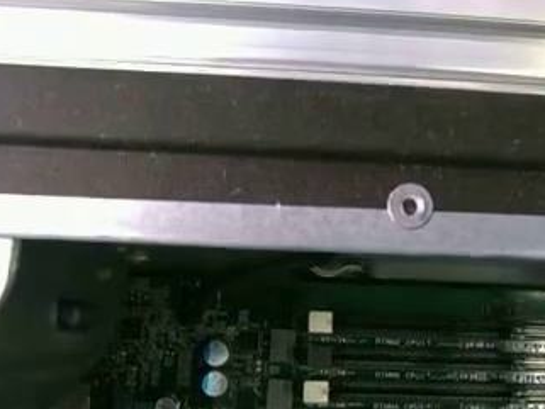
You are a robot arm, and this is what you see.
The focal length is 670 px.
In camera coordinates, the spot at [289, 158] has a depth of 7.3 cm.
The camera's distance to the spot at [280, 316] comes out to 21.6 cm.
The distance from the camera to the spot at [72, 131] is 7.3 cm.
